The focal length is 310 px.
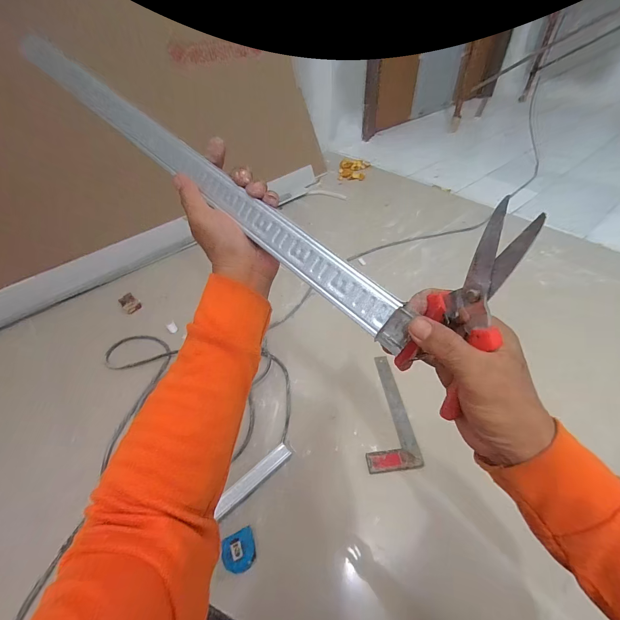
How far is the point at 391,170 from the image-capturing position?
176.6cm

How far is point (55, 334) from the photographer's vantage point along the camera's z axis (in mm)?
1044

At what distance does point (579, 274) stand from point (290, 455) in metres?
1.165

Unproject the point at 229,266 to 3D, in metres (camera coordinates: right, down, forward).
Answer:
(-0.074, -0.040, 0.287)

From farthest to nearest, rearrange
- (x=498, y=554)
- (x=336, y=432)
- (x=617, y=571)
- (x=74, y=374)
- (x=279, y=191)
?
(x=279, y=191)
(x=74, y=374)
(x=336, y=432)
(x=498, y=554)
(x=617, y=571)

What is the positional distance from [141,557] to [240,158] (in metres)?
1.523

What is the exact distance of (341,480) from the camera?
2.191 ft

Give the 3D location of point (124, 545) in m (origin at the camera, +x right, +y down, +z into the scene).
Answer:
(-0.129, 0.164, 0.217)

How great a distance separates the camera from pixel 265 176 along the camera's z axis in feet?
4.970

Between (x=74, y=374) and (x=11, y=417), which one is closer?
(x=11, y=417)

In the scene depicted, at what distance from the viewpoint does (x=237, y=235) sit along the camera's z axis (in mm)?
290

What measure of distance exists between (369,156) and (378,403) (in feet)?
5.279

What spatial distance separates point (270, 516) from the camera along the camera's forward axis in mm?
625

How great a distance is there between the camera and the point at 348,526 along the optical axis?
24.23 inches

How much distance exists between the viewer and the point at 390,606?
0.535 meters

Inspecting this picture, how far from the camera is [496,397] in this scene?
207 millimetres

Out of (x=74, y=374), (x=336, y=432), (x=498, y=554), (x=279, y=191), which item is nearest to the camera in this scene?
(x=498, y=554)

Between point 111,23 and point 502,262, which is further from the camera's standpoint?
point 111,23

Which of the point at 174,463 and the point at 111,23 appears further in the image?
the point at 111,23

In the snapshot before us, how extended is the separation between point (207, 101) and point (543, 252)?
1.447 meters

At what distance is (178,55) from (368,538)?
1.555 metres

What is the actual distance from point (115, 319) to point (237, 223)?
1.178 meters

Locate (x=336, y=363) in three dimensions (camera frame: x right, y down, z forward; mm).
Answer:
(74, 151, 883)
